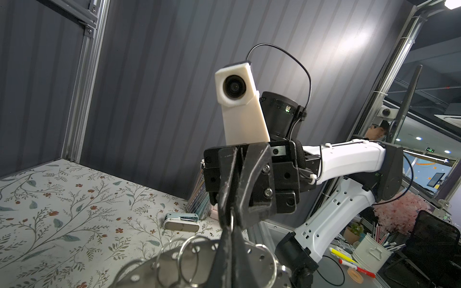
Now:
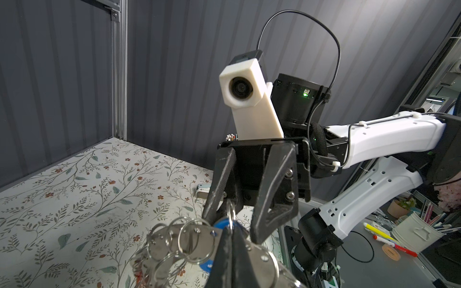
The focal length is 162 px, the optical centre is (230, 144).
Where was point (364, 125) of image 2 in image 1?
[330, 146]
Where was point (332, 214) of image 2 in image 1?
[307, 237]
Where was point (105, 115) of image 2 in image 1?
[56, 132]
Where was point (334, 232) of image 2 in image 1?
[310, 255]
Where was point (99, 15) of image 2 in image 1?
[70, 27]
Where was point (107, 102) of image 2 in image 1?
[62, 118]
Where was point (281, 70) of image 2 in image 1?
hidden
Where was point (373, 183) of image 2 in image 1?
[338, 203]
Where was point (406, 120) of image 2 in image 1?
[359, 144]
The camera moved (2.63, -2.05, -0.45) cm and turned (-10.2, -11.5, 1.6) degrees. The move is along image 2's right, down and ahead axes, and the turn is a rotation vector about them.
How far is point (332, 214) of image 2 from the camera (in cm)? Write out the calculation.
Same point in image 1: (307, 237)
Lens distortion: small, but non-square pixels can throw off triangulation
Estimated depth ~ 37.8 cm
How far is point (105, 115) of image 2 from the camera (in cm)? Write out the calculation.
Same point in image 1: (56, 132)
Lens distortion: small
Corrected for the turn = (56, 132) rotated by (10.2, 11.5, -1.6) degrees = (111, 111)
Parallax in x = 111 - 105 = 6 px, too small to triangulate
Estimated depth ~ 64.1 cm
